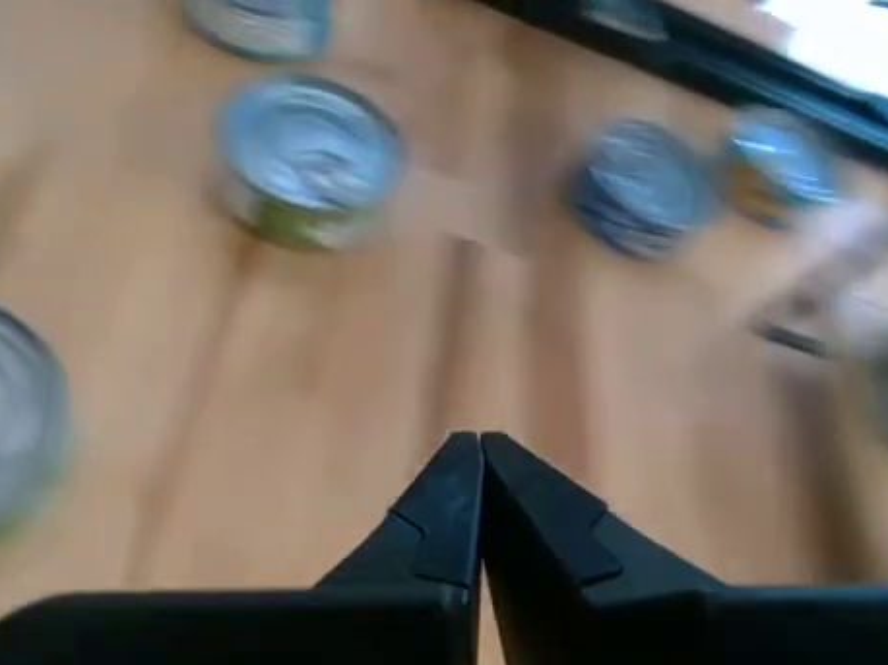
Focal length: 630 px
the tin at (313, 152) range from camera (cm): 28.3
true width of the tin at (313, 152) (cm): 8.0
